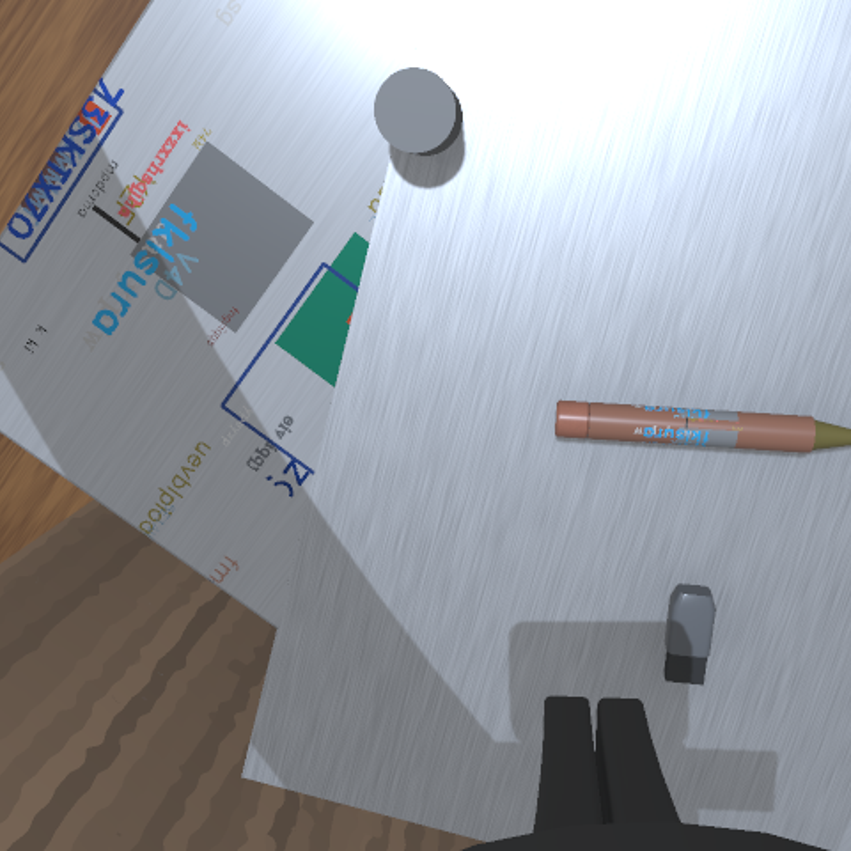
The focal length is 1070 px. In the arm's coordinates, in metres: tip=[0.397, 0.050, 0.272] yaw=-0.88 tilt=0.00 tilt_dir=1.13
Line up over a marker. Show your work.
Marker: at (702, 428)
Spot straight below the gripper: (558, 362)
Offset right in the image ≈ 0.061 m
Offset up in the image ≈ -0.024 m
Image right, in the arm's axes = (cos(yaw), sin(yaw)) = (cos(-0.88), sin(-0.88)) = (0.637, -0.771)
Image up, in the arm's axes = (-sin(yaw), cos(yaw)) = (0.771, 0.637)
Move = offset right × image right + offset up × image up = 0.061 × (0.637, -0.771) + (-0.024) × (0.771, 0.637) = (0.020, -0.062) m
New position = tip + move = (0.397, 0.050) + (0.020, -0.062) = (0.417, -0.012) m
Distance to move = √(0.020² + (-0.062)²) = 0.065 m
Already lined up (within 0.02 m)? 0.065 ≥ 0.02, so no
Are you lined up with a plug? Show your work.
Plug: at (688, 633)
Spot straight below the gripper: (558, 362)
Offset right in the image ≈ 0.060 m
Offset up in the image ≈ -0.116 m
Image right, in the arm's axes = (cos(yaw), sin(yaw)) = (cos(-0.88), sin(-0.88)) = (0.637, -0.771)
Image up, in the arm's axes = (-sin(yaw), cos(yaw)) = (0.771, 0.637)
Move = offset right × image right + offset up × image up = 0.060 × (0.637, -0.771) + (-0.116) × (0.771, 0.637) = (-0.051, -0.120) m
New position = tip + move = (0.397, 0.050) + (-0.051, -0.120) = (0.346, -0.070) m
Distance to move = √((-0.051)² + (-0.120)²) = 0.130 m
Lined up (within 0.02 m)? 0.130 ≥ 0.02, so no
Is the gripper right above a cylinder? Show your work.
Cylinder: at (417, 112)
Spot straight below the gripper: (558, 362)
Offset right in the image ≈ -0.056 m
Offset up in the image ≈ 0.100 m
Image right, in the arm's axes = (cos(yaw), sin(yaw)) = (cos(-0.88), sin(-0.88)) = (0.637, -0.771)
Image up, in the arm's axes = (-sin(yaw), cos(yaw)) = (0.771, 0.637)
Move = offset right × image right + offset up × image up = -0.056 × (0.637, -0.771) + 0.100 × (0.771, 0.637) = (0.041, 0.107) m
New position = tip + move = (0.397, 0.050) + (0.041, 0.107) = (0.438, 0.157) m
Distance to move = √(0.041² + 0.107²) = 0.115 m
Lined up (within 0.02 m)? 0.115 ≥ 0.02, so no
